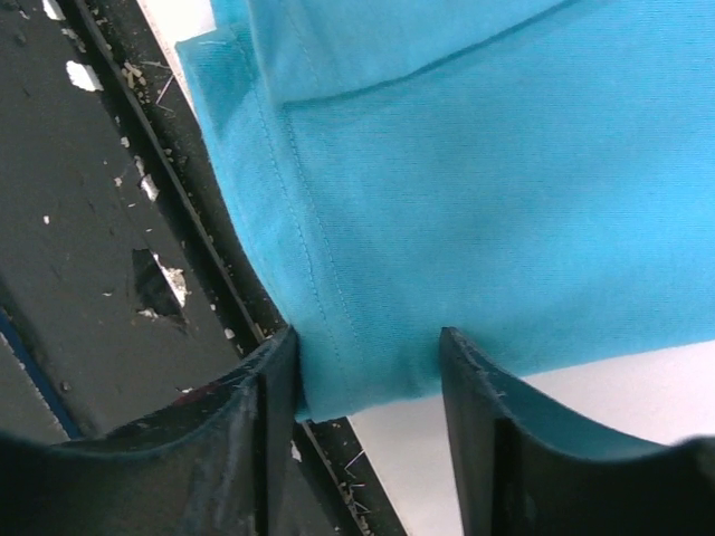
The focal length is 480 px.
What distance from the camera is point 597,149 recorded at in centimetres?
13.1

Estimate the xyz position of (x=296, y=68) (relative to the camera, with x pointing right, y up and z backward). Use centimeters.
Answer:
(-1.6, 5.2, -12.8)

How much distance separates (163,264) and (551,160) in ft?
0.384

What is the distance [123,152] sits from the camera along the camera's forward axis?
0.142 meters

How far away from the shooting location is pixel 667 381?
0.149 m

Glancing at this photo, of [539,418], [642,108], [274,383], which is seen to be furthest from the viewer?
[642,108]

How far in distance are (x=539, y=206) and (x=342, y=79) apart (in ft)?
0.212

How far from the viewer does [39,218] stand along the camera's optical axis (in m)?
0.146

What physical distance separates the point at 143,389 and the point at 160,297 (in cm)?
3.1

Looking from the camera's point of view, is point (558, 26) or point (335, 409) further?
point (335, 409)

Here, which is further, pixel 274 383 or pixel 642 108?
pixel 642 108

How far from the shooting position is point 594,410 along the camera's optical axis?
0.152 metres

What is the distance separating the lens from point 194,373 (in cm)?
15.4

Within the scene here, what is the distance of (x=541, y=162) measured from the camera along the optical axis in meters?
0.132

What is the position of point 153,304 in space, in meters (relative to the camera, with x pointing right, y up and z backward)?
(-0.062, -0.011, -0.150)

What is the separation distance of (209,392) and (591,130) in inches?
4.63

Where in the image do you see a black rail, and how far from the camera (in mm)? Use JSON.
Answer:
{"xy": [43, 223], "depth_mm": 146}

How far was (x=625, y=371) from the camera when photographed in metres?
0.149
